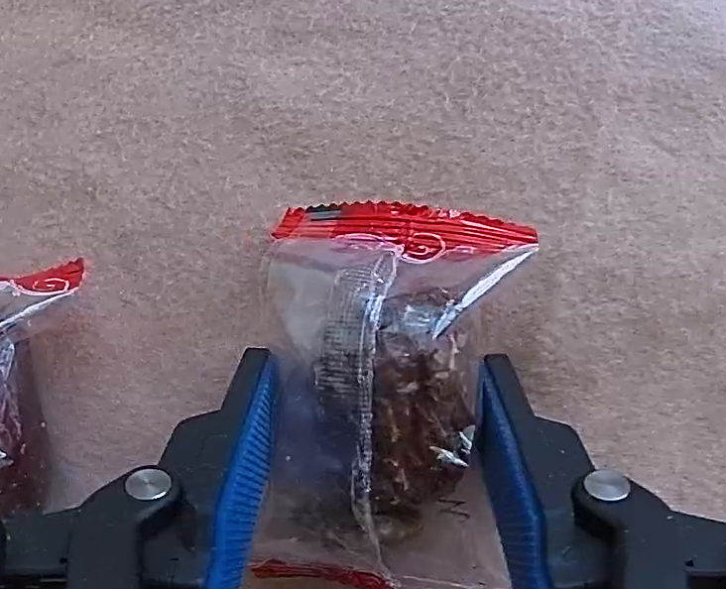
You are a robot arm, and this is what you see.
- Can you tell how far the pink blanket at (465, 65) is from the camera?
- Roughly 137 mm.
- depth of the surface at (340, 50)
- The depth is 141 mm.
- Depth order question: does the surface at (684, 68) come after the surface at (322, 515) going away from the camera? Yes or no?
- Yes
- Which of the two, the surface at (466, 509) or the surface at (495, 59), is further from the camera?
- It would be the surface at (495, 59).
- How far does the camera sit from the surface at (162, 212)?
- 137 mm, roughly.
